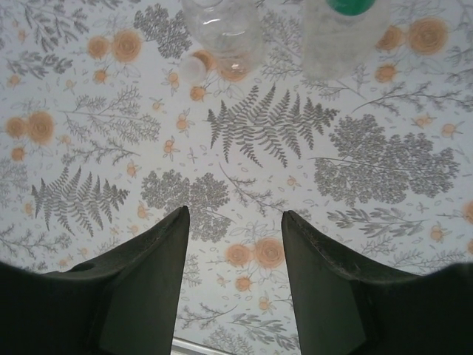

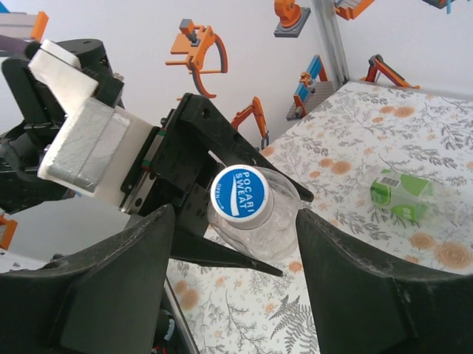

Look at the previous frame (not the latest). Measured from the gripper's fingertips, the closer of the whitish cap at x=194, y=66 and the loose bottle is the loose bottle.
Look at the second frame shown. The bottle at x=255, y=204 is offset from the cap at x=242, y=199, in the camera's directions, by 0.006 m to the right, 0.002 m down and 0.000 m back.
